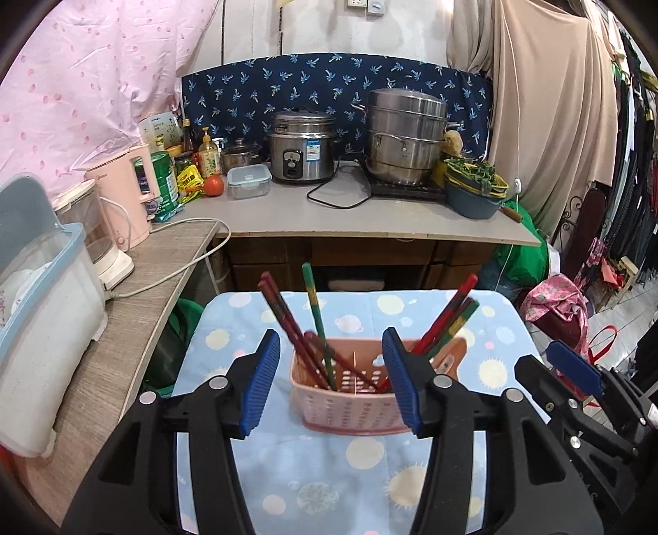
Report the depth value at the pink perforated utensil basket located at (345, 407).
I'd estimate 0.228m.
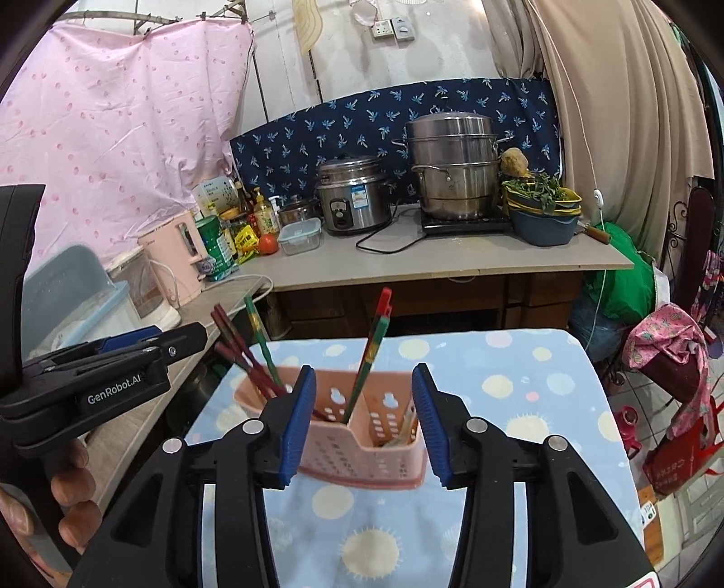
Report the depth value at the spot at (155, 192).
I'd estimate 0.709m.
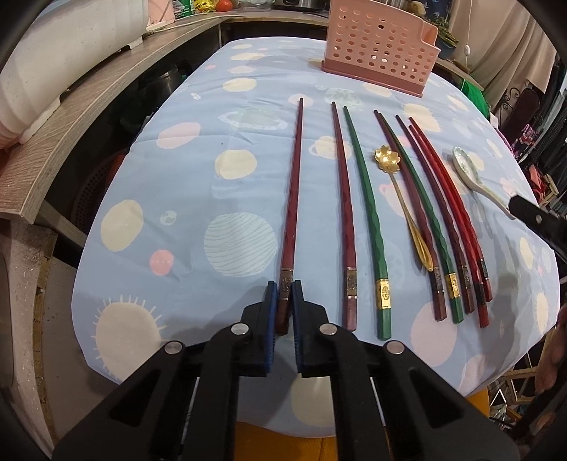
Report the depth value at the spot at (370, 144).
I'd estimate 0.195m.
